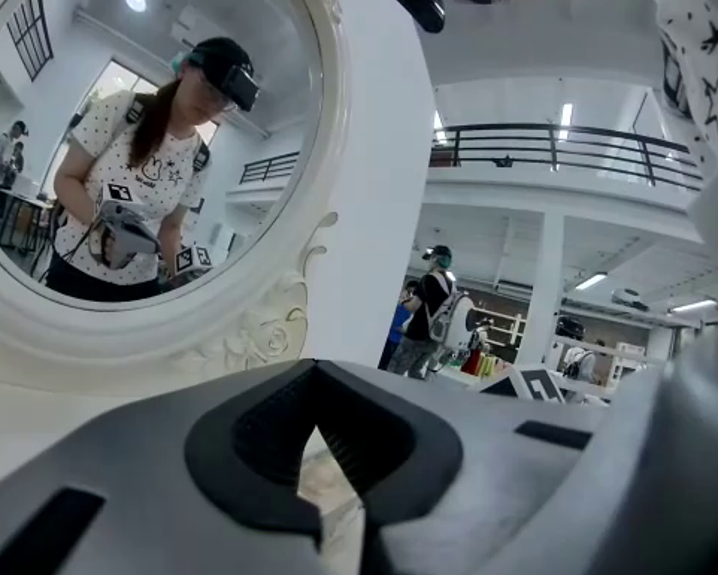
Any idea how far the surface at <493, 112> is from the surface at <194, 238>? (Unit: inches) Best guess: 203.6 inches.
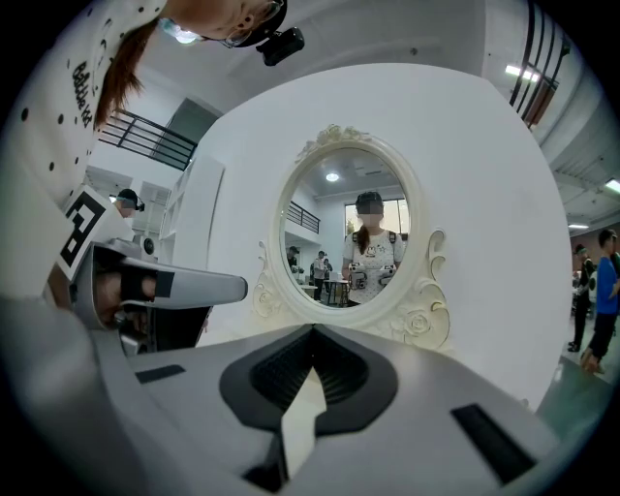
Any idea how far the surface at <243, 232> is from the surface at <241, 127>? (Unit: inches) Best guess: 44.2 inches.
